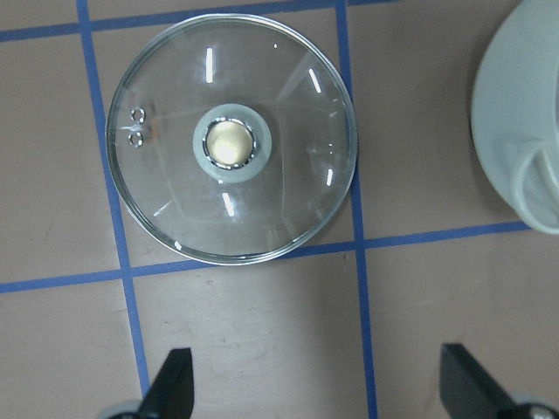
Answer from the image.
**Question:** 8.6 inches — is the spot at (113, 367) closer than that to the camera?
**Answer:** No.

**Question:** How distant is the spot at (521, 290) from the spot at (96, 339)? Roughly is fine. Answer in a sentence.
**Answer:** The spot at (96, 339) and the spot at (521, 290) sit about 18 inches from each other.

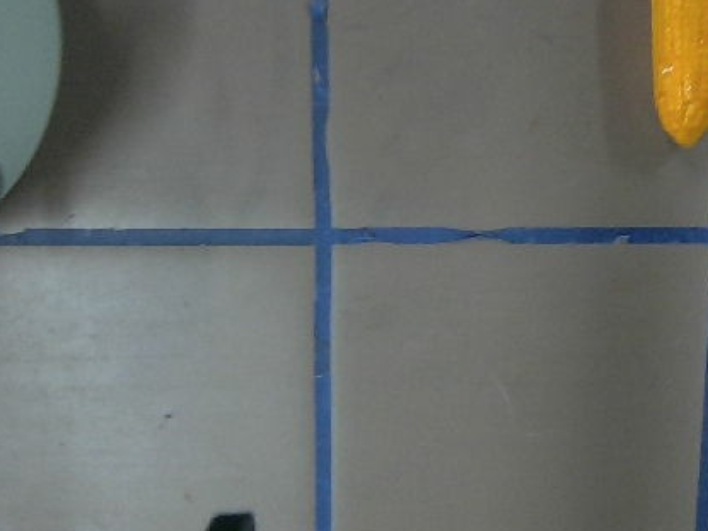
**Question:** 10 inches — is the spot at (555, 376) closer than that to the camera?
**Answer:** No.

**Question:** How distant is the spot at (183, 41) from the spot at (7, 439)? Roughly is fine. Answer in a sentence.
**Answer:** The spot at (7, 439) and the spot at (183, 41) sit about 10 inches from each other.

